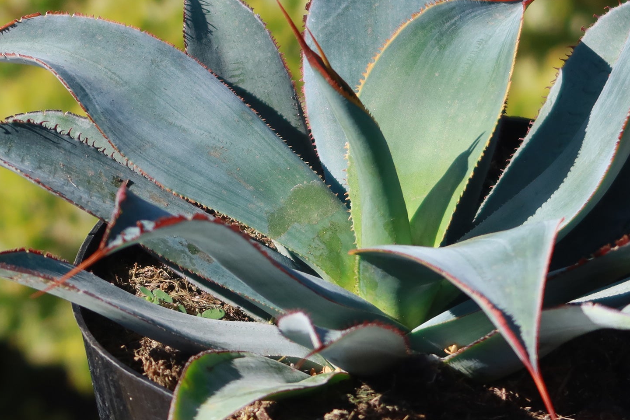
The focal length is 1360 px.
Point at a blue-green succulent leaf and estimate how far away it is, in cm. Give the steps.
Position in the image: (245, 265)
Edge pixels: (115, 218), (392, 324)
Size in the image = sqrt((392 - 115)^2 + (324 - 218)^2) = 297 px
Actual size: about 9.9 cm
Depth = focal length * actual size / size in the image = 1360 * 9.9 / 297 = 45.3 cm
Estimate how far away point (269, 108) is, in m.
0.576
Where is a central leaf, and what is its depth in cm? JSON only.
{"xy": [442, 100], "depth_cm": 51.8}
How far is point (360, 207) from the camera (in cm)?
50.3
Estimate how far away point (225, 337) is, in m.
0.493
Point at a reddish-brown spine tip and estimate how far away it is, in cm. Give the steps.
Position in the image: (72, 272)
Edge pixels: (32, 299), (107, 249)
Size in the image = sqrt((107 - 32)^2 + (299 - 249)^2) = 90 px
Actual size: about 2.7 cm
Depth = focal length * actual size / size in the image = 1360 * 2.7 / 90 = 40.8 cm
